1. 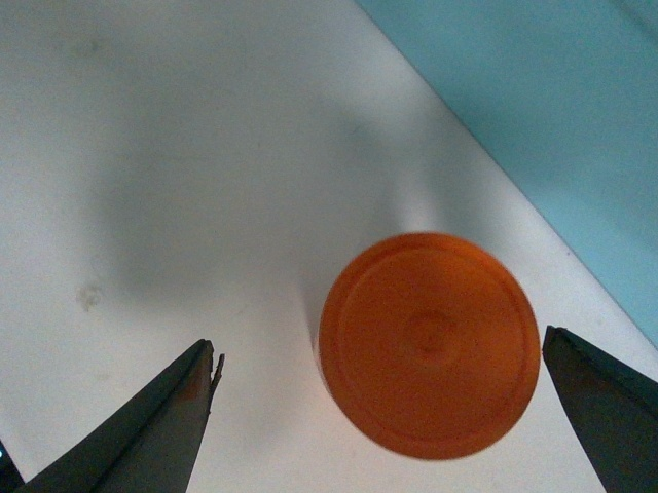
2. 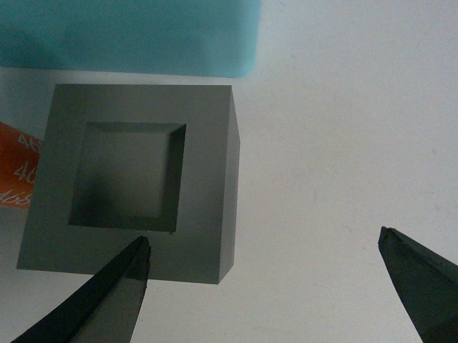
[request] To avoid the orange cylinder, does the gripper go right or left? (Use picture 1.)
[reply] left
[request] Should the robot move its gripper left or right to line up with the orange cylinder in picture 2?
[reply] left
